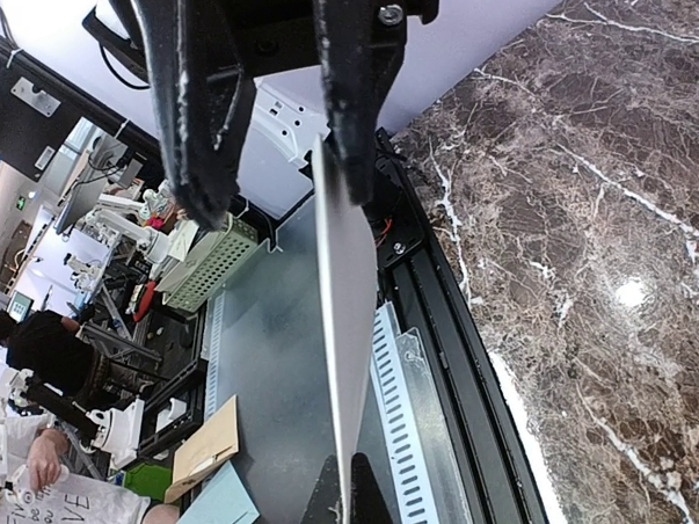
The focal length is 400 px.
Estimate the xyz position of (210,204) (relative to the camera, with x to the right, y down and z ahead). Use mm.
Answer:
(-25, -10, 69)

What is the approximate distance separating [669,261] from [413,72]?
0.49 meters

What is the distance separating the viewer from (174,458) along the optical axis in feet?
2.14

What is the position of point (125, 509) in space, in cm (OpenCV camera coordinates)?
(-55.1, 60.9, 74.0)

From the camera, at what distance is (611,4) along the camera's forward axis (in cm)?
41.0

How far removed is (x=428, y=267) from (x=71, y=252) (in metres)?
4.06

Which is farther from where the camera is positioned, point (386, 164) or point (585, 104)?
point (386, 164)

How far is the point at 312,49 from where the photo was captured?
4.67 inches

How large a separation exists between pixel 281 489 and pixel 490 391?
0.932 feet

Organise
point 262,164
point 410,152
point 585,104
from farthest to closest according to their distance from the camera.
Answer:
point 262,164, point 410,152, point 585,104

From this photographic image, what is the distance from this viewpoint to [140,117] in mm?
594

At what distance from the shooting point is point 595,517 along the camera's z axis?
0.663 ft

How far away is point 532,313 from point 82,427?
3.073 feet

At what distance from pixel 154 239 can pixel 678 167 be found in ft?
4.35

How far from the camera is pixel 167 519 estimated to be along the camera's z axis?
27.35 inches

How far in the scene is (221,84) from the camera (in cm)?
10.0

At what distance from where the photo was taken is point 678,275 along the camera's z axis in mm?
239

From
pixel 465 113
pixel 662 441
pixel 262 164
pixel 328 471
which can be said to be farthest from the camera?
pixel 262 164

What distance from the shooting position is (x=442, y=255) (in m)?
0.44

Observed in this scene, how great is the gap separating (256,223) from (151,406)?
48.0cm

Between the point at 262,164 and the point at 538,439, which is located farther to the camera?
the point at 262,164

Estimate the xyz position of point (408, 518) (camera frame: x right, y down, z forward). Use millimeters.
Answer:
(53, 228, 301)
